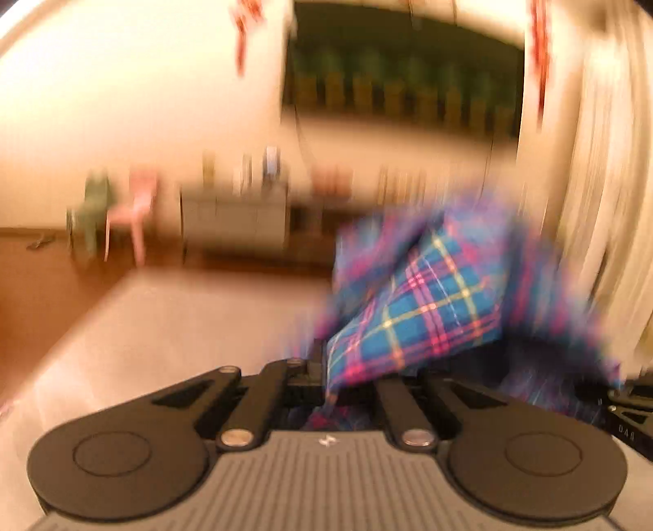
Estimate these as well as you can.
Could you check which is nearer to the camera, the spot at (x=147, y=375) or the spot at (x=271, y=36)?
spot at (x=147, y=375)
Check whether the distance from the camera to the spot at (x=272, y=203) is below 2.8 m.
yes
Distance from camera: which is greater, the spot at (x=344, y=50) or the spot at (x=118, y=267)?
spot at (x=118, y=267)
Estimate the camera's range to the spot at (x=364, y=79). Answer in m. Just the number.
1.41
